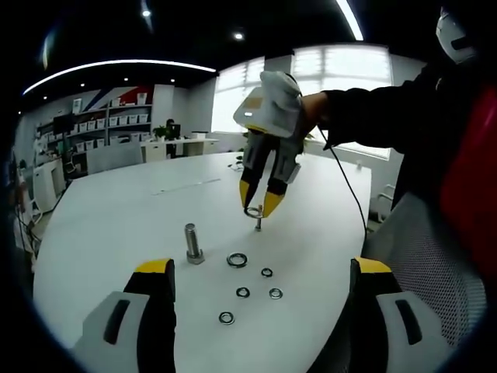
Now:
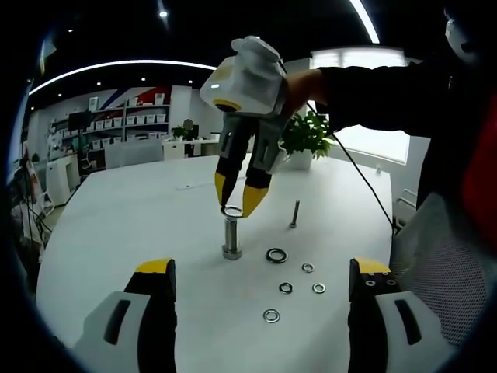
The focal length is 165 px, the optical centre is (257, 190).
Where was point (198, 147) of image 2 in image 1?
[180, 147]
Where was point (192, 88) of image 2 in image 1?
[174, 87]
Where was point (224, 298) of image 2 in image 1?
[188, 300]
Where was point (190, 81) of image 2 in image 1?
[173, 80]
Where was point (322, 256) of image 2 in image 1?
[287, 259]
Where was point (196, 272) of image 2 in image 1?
hidden
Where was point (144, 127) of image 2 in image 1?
[127, 127]
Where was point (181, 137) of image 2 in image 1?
[163, 138]
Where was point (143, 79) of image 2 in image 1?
[126, 79]
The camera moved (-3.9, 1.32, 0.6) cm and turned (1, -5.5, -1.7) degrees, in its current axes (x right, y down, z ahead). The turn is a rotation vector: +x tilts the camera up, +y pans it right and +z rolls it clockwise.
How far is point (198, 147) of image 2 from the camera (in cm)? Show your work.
Same point in image 1: (180, 147)
Lens distortion: too large to triangulate
Depth by eye ≈ 373.6 cm
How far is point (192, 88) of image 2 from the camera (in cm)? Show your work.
Same point in image 1: (174, 87)
Lens distortion: too large to triangulate
Depth by eye ≈ 493.4 cm
